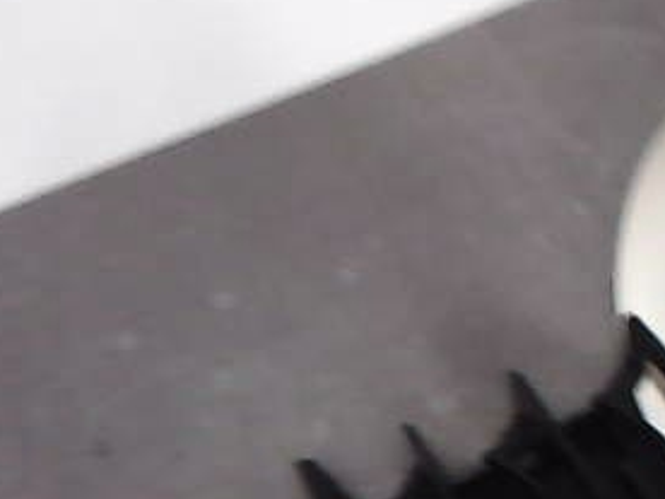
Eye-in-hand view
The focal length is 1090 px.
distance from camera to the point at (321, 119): 0.836 meters
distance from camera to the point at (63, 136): 0.846 meters
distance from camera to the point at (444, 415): 0.593 meters
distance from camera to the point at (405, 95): 0.829 meters
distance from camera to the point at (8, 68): 0.807 meters
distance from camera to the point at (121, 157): 0.869 meters
